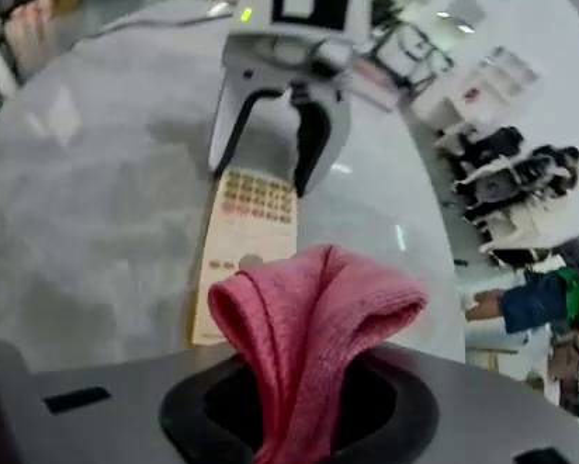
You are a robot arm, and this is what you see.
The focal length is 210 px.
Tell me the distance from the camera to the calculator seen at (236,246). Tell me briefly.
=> 16.0 centimetres or so.
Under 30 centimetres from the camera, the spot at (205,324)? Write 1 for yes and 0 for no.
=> 1
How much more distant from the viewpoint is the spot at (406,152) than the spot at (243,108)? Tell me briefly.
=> Roughly 23.9 centimetres.
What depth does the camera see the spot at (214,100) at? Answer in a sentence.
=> I'd estimate 23.2 centimetres.
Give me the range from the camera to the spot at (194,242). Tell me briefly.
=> Looks like 16.5 centimetres.
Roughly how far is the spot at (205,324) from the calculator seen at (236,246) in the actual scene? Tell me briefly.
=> approx 6.0 centimetres
